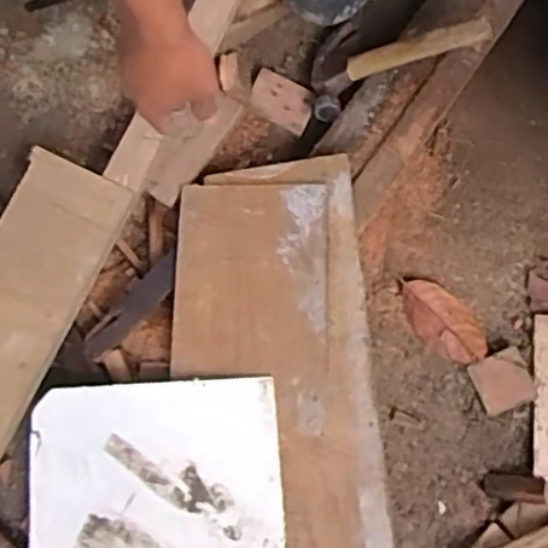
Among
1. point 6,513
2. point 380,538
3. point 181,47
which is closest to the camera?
point 181,47

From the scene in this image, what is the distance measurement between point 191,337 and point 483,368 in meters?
0.333

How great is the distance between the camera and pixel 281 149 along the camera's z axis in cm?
86.1

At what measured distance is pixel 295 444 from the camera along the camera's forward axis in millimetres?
768

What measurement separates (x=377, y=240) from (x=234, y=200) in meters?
0.177

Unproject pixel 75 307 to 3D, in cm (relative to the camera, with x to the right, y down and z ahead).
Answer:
(-21.3, 3.2, 80.5)

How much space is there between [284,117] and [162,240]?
20.5 centimetres

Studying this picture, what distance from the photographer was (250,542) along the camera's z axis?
760 mm

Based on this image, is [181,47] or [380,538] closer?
[181,47]

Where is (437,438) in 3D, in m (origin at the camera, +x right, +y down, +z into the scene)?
(0.187, 0.182, 0.843)

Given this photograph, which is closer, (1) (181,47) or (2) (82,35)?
(1) (181,47)

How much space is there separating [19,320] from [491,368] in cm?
52.1

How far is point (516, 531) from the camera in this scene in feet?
2.665

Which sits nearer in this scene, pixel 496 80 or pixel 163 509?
pixel 163 509

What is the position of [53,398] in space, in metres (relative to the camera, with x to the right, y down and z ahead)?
(-0.229, 0.125, 0.796)

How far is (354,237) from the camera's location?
2.561ft

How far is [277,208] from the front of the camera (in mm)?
792

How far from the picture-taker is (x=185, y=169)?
83.4cm

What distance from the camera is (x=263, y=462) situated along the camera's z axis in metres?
0.763

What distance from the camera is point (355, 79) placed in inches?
32.54

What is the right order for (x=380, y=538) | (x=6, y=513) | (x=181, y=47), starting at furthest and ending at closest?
(x=6, y=513) → (x=380, y=538) → (x=181, y=47)

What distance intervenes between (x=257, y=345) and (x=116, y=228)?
0.204 metres

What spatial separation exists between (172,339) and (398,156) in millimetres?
322
